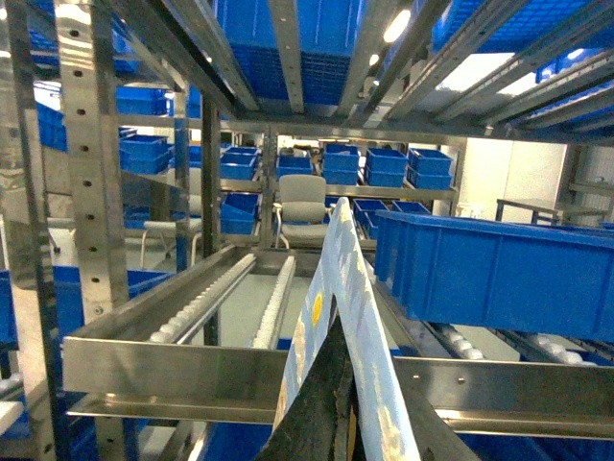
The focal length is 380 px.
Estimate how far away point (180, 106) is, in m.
1.160
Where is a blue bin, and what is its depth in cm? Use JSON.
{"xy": [476, 273], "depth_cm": 62.8}
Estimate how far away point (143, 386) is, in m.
0.478
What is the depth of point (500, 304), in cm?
63.3
